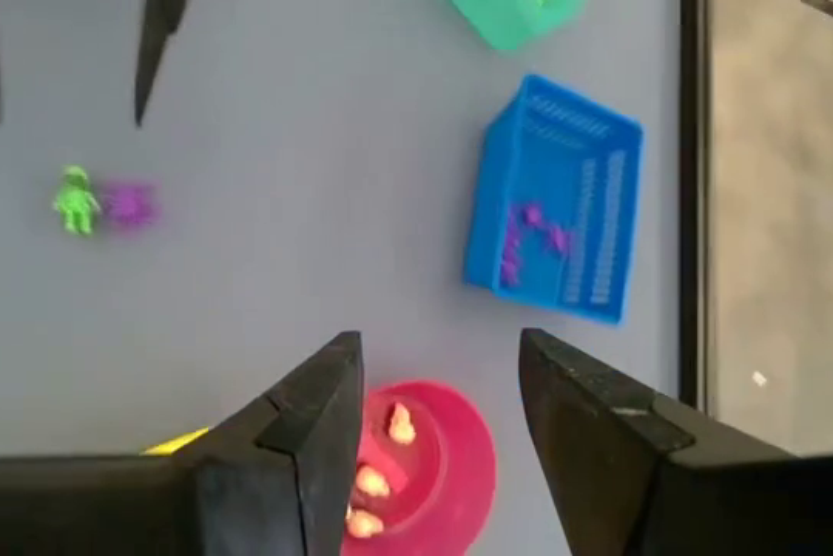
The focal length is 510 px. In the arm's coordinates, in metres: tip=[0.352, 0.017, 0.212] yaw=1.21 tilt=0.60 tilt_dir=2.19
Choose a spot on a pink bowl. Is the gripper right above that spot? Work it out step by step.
Pink bowl: at (417, 465)
Where the gripper would land: (286, 349)
Offset right in the picture ≈ 0.090 m
Offset up in the picture ≈ -0.077 m
Picture right, in the arm's axes = (cos(yaw), sin(yaw)) = (cos(1.21), sin(1.21)) = (0.353, 0.936)
Picture up, in the arm's axes = (-sin(yaw), cos(yaw)) = (-0.936, 0.353)
Move = offset right × picture right + offset up × picture up = 0.090 × (0.353, 0.936) + (-0.077) × (-0.936, 0.353) = (0.104, 0.057) m
Target = tip + move = (0.352, 0.017) + (0.104, 0.057) = (0.456, 0.074) m
Length of the move = √(0.104² + 0.057²) = 0.119 m
Lined up (within 0.02 m)? 0.119 ≥ 0.02, so no
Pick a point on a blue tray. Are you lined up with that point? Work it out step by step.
Blue tray: at (556, 203)
Where the gripper would land: (286, 349)
Offset right in the picture ≈ 0.208 m
Offset up in the picture ≈ 0.115 m
Picture right, in the arm's axes = (cos(yaw), sin(yaw)) = (cos(1.21), sin(1.21)) = (0.353, 0.936)
Picture up, in the arm's axes = (-sin(yaw), cos(yaw)) = (-0.936, 0.353)
Move = offset right × picture right + offset up × picture up = 0.208 × (0.353, 0.936) + 0.115 × (-0.936, 0.353) = (-0.034, 0.235) m
Target = tip + move = (0.352, 0.017) + (-0.034, 0.235) = (0.318, 0.252) m
Length of the move = √((-0.034)² + 0.235²) = 0.237 m
Lined up (within 0.02 m)? 0.237 ≥ 0.02, so no
